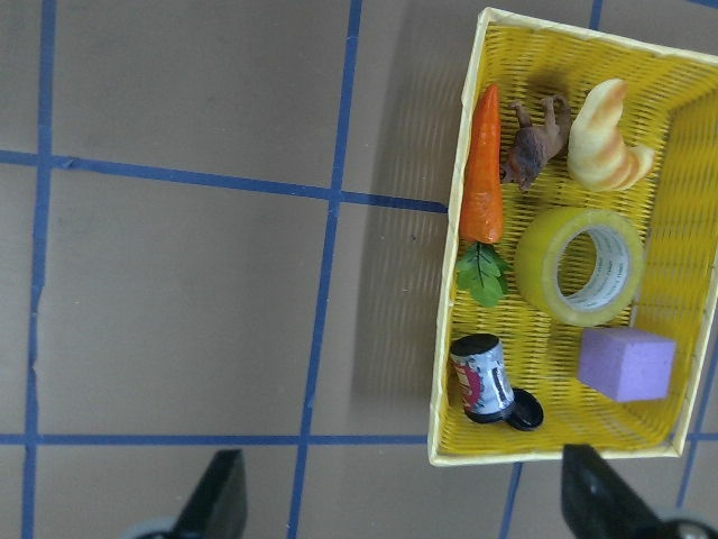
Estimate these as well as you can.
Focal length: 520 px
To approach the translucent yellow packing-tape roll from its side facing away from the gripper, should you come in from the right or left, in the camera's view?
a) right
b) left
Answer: a
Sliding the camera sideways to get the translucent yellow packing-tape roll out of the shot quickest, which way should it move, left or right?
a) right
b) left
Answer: b
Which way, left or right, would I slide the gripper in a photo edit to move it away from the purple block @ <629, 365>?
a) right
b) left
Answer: b
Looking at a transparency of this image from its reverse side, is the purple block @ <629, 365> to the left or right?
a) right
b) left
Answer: b
